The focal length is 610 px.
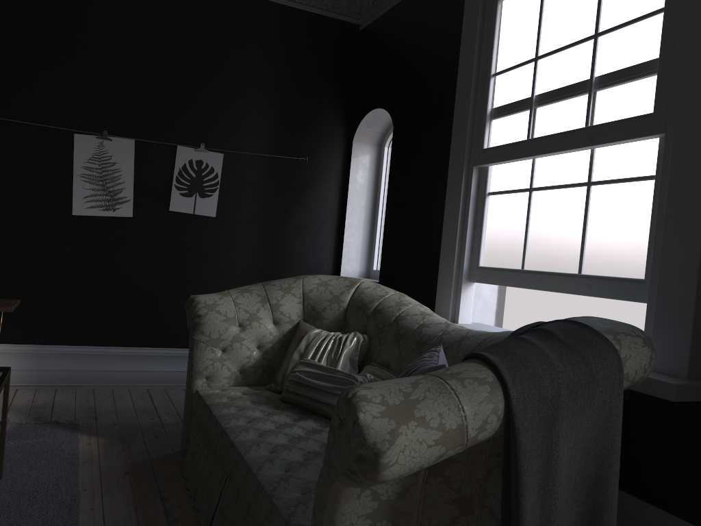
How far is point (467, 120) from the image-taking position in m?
3.84

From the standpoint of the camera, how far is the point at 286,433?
2.70m

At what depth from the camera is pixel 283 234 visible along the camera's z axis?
18.7ft

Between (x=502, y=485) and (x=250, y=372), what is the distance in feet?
7.96

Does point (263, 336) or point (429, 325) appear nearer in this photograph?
point (429, 325)

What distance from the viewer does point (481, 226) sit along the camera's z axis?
376 cm

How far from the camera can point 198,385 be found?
11.7 ft

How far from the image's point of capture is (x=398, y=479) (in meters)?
1.42

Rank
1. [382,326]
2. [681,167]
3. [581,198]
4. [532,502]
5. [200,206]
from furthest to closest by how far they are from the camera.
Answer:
[200,206] > [382,326] > [581,198] > [681,167] > [532,502]

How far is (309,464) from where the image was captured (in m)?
2.33

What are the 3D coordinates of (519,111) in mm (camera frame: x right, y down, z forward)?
(963, -931, 3463)

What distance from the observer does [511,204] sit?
355cm

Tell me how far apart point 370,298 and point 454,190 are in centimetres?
90

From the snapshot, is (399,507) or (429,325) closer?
(399,507)

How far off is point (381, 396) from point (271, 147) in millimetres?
4494

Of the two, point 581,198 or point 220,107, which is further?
point 220,107

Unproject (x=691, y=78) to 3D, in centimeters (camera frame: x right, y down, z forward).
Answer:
(136, -78, 242)

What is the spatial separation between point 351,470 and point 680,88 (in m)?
2.07

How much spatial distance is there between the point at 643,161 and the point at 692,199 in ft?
1.36

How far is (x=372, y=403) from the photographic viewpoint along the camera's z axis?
1.41 metres

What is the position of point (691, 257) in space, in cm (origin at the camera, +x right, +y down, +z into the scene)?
(132, -7, 236)

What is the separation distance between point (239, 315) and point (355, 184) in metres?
2.54

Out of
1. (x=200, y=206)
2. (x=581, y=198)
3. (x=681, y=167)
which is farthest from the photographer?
(x=200, y=206)
